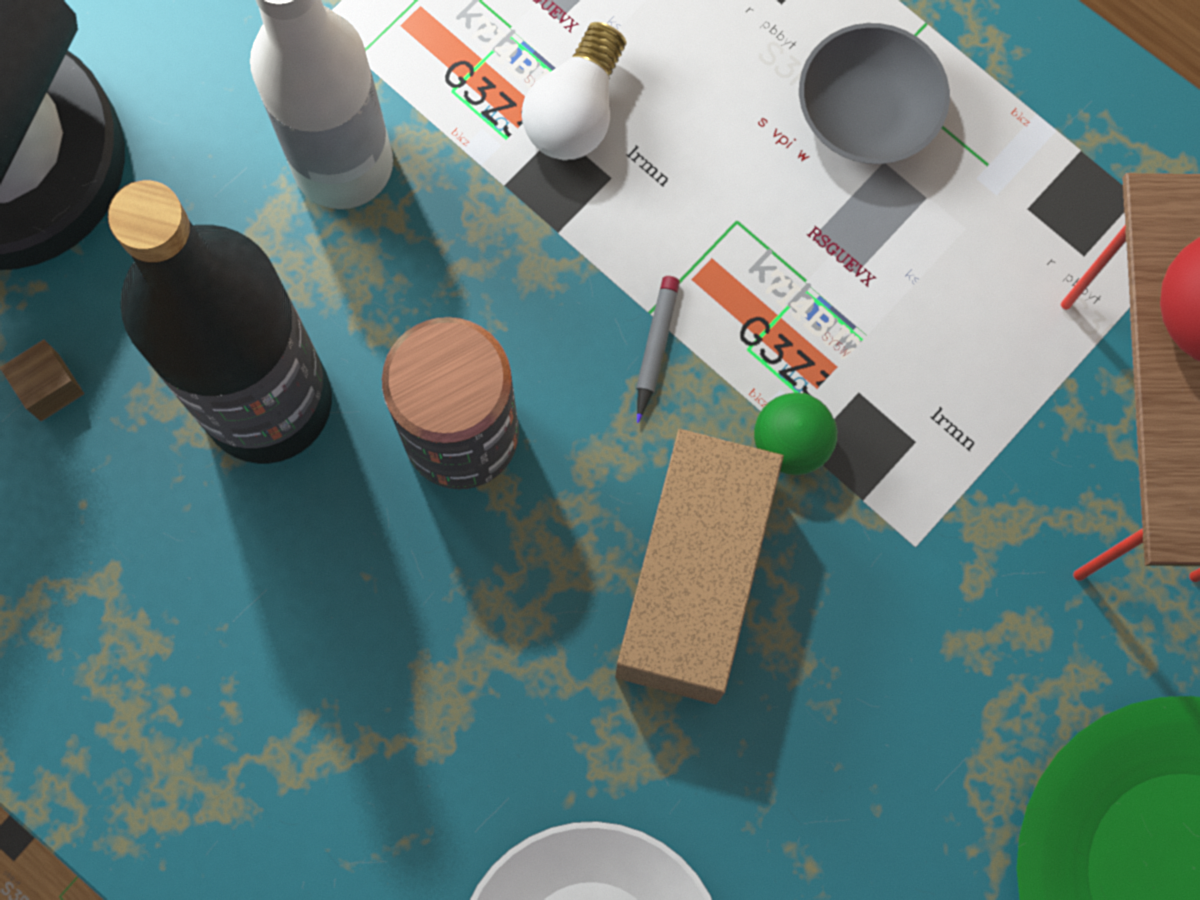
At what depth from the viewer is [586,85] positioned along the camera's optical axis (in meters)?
1.057

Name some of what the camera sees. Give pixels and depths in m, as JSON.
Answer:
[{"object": "bottle", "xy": [219, 328], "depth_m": 0.849}, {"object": "bulb", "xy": [575, 97], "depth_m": 1.050}]

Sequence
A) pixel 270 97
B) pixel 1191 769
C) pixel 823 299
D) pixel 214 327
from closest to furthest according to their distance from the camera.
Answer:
pixel 214 327 < pixel 270 97 < pixel 1191 769 < pixel 823 299

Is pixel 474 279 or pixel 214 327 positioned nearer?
pixel 214 327

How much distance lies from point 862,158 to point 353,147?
0.292 metres

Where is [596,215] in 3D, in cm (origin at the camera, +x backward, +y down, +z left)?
(-108.8, -13.8, 0.2)

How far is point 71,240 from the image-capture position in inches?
42.04

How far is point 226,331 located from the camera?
33.58 inches

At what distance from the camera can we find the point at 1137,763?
3.312 ft

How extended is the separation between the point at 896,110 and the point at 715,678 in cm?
36.9

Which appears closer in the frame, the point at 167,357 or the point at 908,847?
the point at 167,357

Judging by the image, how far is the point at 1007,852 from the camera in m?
1.006

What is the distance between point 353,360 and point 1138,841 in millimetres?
512

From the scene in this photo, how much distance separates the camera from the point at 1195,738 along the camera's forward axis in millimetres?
1010

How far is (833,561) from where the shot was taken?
1.042m

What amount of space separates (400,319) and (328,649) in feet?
0.639

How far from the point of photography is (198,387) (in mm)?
890

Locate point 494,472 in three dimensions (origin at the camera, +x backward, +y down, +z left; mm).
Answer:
(-1034, 13, 59)
